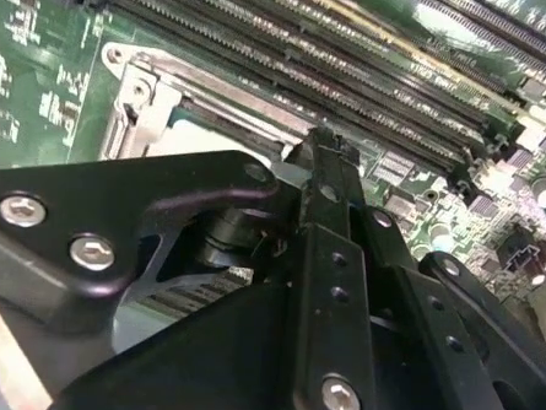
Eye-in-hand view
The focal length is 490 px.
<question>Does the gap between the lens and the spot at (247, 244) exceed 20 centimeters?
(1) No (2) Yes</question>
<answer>1</answer>
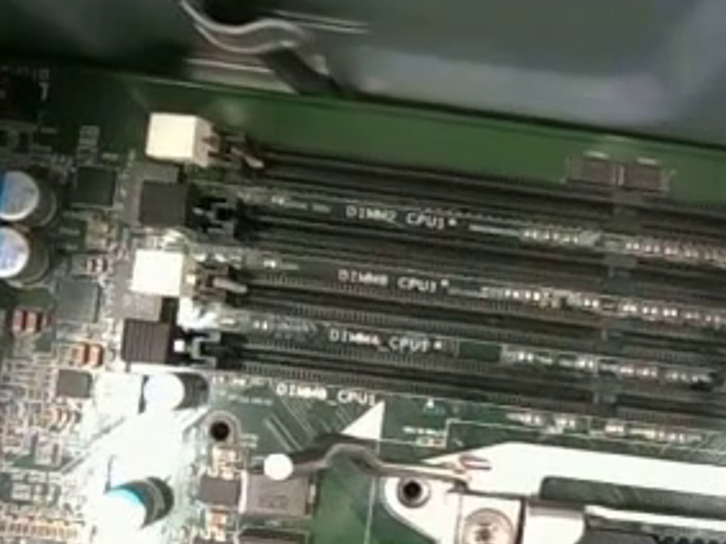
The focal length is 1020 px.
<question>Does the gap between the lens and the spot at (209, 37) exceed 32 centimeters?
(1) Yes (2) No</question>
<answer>2</answer>
